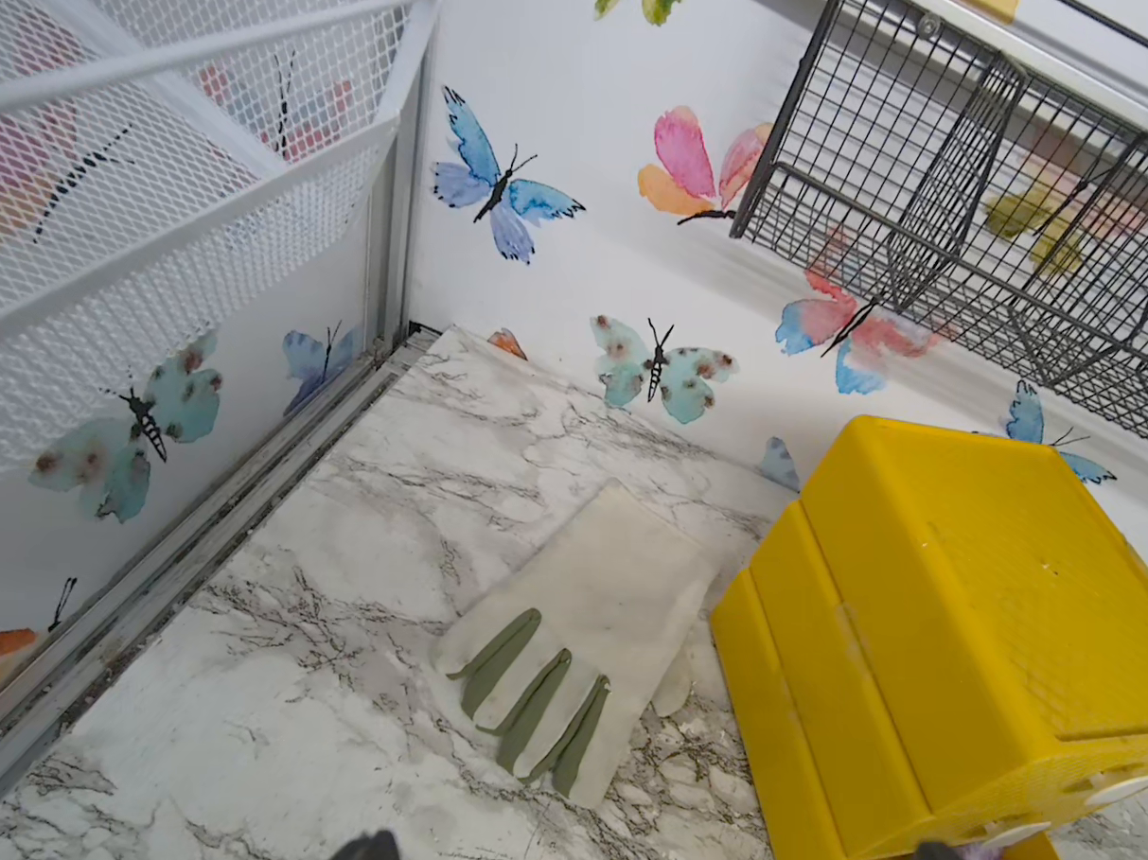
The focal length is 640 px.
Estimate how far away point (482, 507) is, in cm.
53.6
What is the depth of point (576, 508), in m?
0.572
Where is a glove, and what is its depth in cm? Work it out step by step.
Position in the image: (565, 645)
Opposite edges: (506, 581), (651, 695)
Apparent span = sqrt((651 - 506)**2 + (695 - 581)**2) = 184 px
Actual span ~ 13.7 cm
Distance from the camera = focal length * actual span / apparent span = 640 * 13.7 / 184 = 47.7 cm
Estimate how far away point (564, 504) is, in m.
0.571
